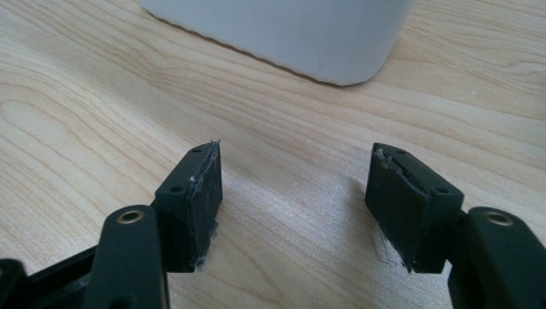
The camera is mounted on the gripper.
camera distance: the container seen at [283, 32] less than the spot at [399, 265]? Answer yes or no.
No
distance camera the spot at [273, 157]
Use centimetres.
Roughly 11.6 cm
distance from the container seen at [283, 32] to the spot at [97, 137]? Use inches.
Roughly 3.6 in
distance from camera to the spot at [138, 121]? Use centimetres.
Roughly 12.5 cm
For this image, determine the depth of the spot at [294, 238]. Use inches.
Roughly 3.9 in
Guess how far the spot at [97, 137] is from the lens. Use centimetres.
Roughly 12.1 cm
